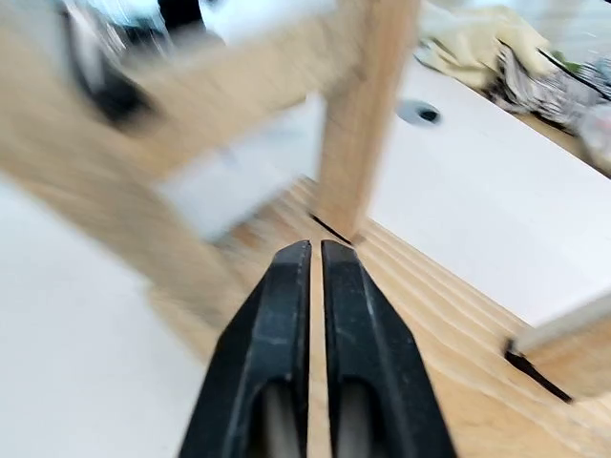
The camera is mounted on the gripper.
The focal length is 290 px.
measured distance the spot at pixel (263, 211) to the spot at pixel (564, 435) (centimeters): 23.8
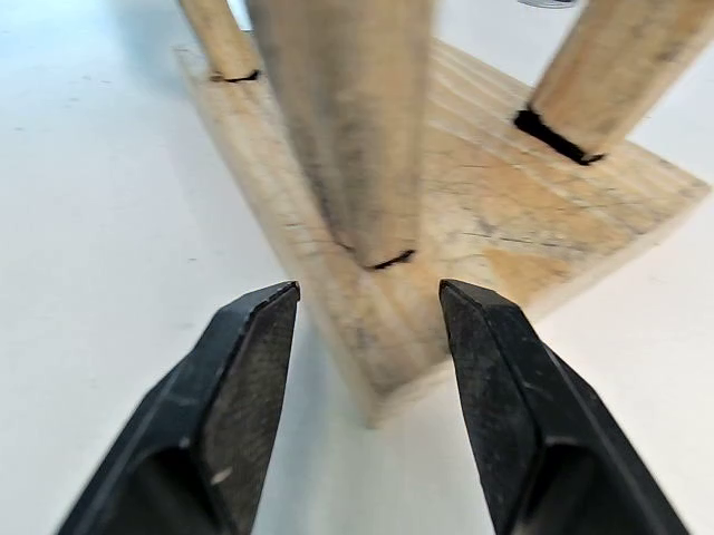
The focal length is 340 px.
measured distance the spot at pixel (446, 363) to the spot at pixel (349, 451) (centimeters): 3.7
